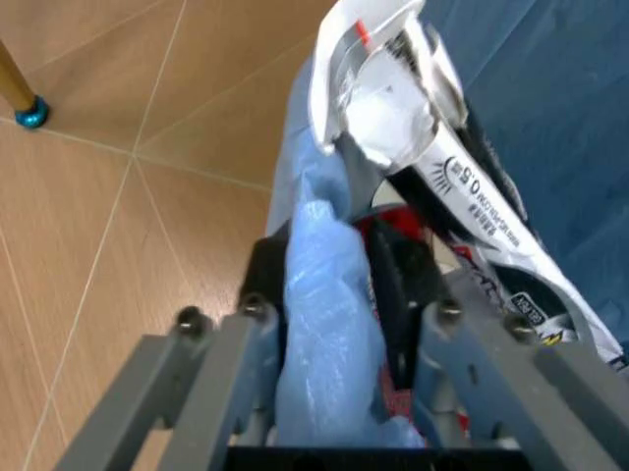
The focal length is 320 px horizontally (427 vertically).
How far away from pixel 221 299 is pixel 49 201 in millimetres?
207

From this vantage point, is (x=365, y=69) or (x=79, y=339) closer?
(x=365, y=69)

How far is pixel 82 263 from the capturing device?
326 mm

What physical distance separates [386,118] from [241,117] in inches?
12.28

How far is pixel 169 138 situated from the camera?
366 mm

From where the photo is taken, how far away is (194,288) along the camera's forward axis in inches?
12.83

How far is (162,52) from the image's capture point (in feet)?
1.300

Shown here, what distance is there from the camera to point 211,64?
395 millimetres

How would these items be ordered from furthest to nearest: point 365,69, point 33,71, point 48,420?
point 33,71, point 48,420, point 365,69

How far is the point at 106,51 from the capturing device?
0.392m

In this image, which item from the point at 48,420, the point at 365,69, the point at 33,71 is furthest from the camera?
the point at 33,71

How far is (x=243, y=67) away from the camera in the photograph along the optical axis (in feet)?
1.300

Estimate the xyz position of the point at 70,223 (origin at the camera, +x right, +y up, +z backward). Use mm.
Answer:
(-259, 11, -336)

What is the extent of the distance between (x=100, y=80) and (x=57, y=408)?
0.276m

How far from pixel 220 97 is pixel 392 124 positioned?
333 millimetres

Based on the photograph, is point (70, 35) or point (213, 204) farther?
point (70, 35)

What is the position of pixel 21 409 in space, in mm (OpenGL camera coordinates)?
(-269, -119, -291)

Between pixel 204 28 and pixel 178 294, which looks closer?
pixel 178 294

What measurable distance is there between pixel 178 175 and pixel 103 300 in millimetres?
122

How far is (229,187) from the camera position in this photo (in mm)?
355

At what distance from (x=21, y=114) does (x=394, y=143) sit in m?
0.438

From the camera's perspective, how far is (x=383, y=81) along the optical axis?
9.3 cm

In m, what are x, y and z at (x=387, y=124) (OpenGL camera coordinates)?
(0.022, 0.026, -0.097)
